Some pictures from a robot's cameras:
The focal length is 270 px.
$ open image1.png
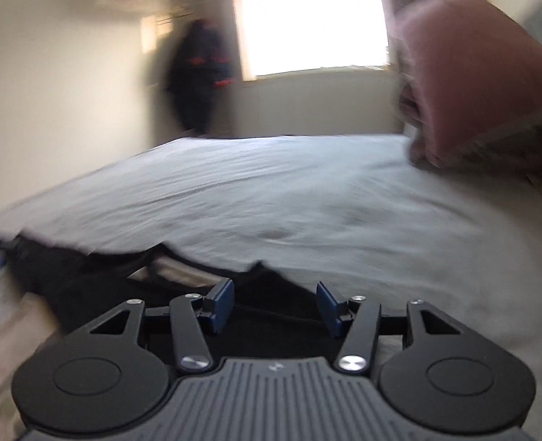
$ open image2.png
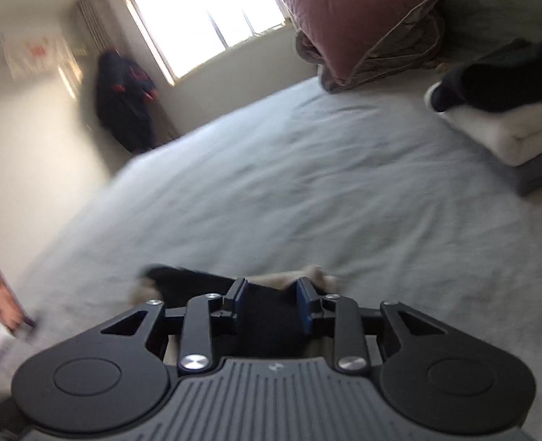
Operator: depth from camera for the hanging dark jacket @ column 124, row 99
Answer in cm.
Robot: 205.4 centimetres.
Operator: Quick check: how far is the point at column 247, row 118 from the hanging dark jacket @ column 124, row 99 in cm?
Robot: 176.6 centimetres.
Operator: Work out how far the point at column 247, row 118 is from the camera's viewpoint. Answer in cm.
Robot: 104.8 centimetres.
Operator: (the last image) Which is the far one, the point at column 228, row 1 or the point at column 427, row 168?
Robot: The point at column 228, row 1.
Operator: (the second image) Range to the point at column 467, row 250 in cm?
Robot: 15.6 centimetres.
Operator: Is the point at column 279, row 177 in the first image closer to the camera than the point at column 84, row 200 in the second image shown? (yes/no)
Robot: Yes.
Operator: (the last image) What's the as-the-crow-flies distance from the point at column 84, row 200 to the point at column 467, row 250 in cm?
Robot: 248.9 centimetres.
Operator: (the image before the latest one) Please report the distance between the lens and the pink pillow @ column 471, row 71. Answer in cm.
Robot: 34.8 centimetres.
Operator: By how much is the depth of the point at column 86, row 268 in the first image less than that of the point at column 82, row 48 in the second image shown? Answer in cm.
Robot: 155.7 centimetres.
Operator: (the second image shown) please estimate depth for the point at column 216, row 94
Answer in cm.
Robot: 236.7 centimetres.
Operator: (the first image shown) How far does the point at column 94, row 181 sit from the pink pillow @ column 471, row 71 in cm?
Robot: 129.7 centimetres.
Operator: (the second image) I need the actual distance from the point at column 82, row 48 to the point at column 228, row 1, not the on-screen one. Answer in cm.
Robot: 161.4 centimetres.
